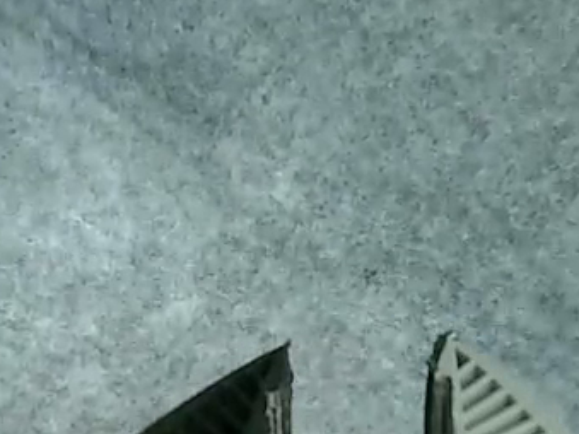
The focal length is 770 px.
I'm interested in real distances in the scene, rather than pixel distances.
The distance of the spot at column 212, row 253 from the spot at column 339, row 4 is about 5.1 centimeters.
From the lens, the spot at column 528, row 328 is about 14.9 centimeters away.
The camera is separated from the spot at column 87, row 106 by 14.1 centimeters.
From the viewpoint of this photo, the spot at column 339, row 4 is 13.5 centimeters away.
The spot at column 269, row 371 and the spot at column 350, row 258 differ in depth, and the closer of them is the spot at column 269, row 371.
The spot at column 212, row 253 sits 14.7 centimeters from the camera.
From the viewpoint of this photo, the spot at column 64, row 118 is 14.2 centimeters away.
